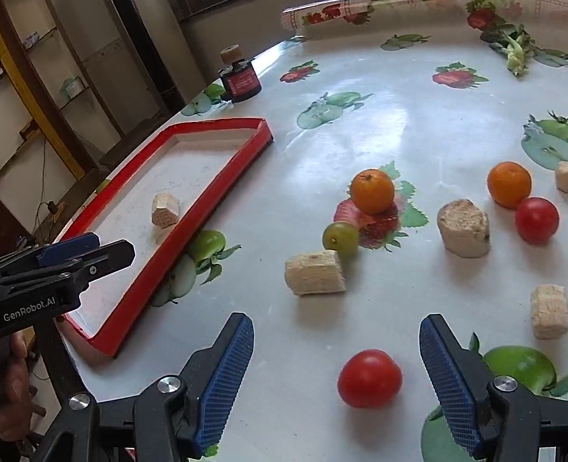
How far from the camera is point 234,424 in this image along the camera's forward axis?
0.595 feet

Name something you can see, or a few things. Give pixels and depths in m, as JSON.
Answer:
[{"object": "green grape", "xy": [341, 238], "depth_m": 0.220}]

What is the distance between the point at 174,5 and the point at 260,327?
2.33m

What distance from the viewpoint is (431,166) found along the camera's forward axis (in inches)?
10.40

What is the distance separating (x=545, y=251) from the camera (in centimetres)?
17.2

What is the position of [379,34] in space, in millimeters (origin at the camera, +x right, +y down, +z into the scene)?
(177, -398, 558)

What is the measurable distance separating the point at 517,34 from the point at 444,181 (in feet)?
1.17

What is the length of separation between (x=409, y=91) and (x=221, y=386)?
391 millimetres

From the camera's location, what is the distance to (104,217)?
414 millimetres

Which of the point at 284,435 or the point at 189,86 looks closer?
the point at 284,435

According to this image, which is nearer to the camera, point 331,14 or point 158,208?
point 158,208

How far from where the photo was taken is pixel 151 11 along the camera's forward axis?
1.56 meters

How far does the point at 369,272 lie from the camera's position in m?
0.22

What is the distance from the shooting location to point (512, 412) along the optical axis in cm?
5.4

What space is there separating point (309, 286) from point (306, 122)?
246mm

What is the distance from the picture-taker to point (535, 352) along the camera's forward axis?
0.14m

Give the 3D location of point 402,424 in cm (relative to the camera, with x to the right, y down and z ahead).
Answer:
(6.0, 10.5, 14.7)

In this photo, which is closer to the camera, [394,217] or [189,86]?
[394,217]
